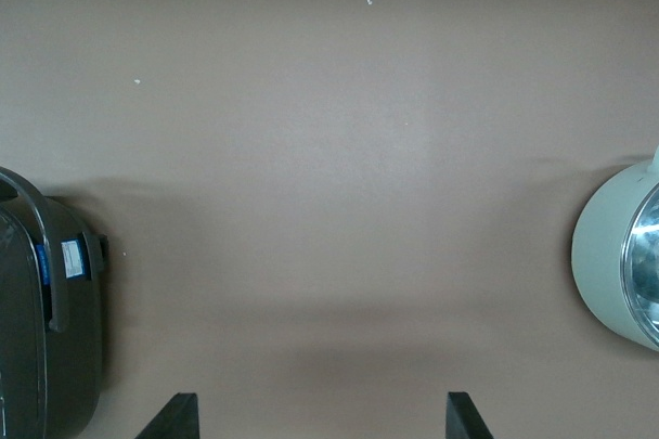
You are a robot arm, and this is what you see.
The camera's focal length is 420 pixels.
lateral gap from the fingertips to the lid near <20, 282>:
left: 347 millimetres
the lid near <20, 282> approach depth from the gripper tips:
285 millimetres
